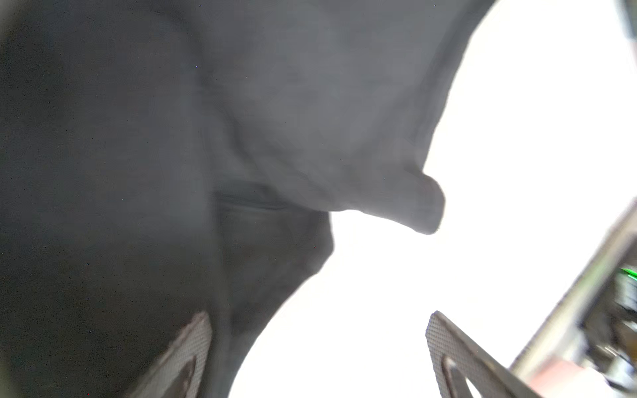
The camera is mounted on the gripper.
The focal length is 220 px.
What distance is there between the spot at pixel (x=579, y=75) and the spot at pixel (x=272, y=323), in centimetres? Leave out the unit.
44.9
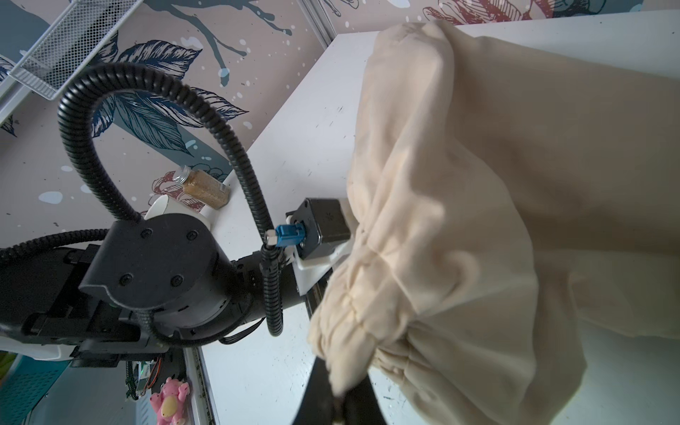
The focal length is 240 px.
What distance is there between the spot at pixel (x=152, y=105) and the spot at pixel (x=325, y=154), in centimetres? Leave out the unit.
44.4
